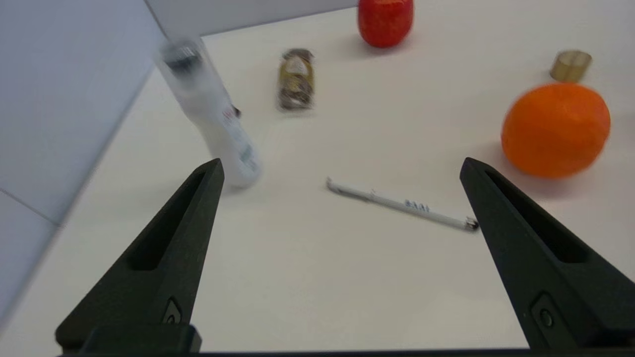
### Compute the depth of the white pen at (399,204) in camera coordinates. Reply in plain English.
28 cm, roughly.

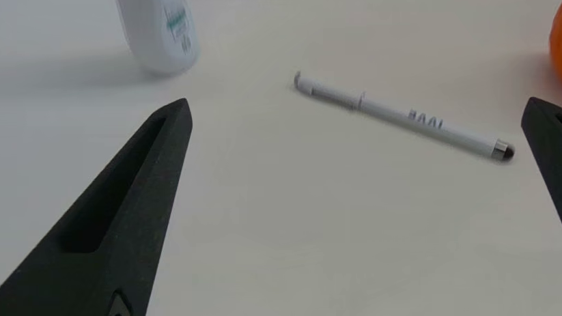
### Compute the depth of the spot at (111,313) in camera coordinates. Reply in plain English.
8 cm, roughly.

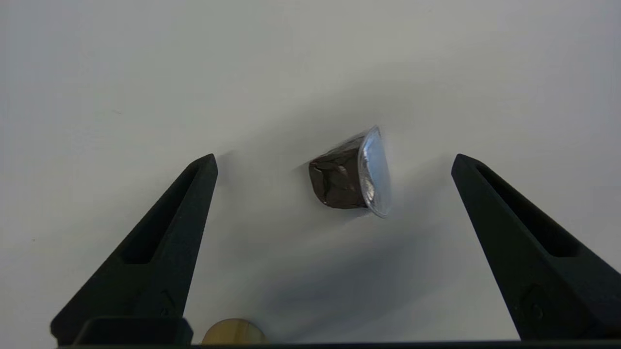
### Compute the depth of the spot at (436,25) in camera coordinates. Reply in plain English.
13 cm, roughly.

